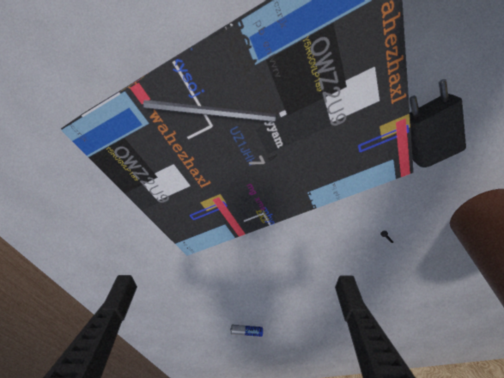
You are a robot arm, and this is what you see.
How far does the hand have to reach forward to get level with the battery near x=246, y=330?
97 millimeters or so.

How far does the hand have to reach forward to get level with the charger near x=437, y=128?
95 millimeters or so.

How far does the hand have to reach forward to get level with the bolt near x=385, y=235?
107 millimeters or so.

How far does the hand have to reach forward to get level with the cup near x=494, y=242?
66 millimeters or so.

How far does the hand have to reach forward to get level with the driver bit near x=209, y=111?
73 millimeters or so.

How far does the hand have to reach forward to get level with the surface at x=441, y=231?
117 millimeters or so.

